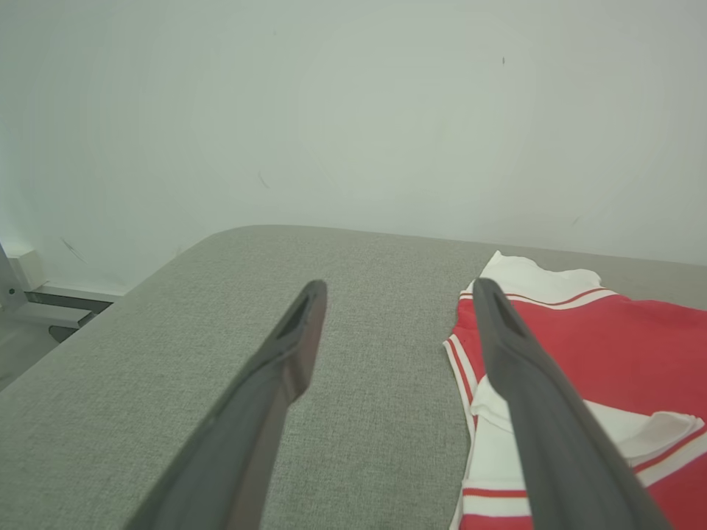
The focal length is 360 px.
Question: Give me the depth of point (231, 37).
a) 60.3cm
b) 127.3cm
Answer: a) 60.3cm

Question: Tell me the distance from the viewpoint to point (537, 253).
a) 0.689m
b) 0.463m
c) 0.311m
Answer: b) 0.463m

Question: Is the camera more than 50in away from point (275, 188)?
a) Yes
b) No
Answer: b) No

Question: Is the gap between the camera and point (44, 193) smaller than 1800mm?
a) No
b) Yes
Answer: b) Yes

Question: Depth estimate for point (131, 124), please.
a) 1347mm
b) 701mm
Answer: b) 701mm

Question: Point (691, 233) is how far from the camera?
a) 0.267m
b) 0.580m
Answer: b) 0.580m

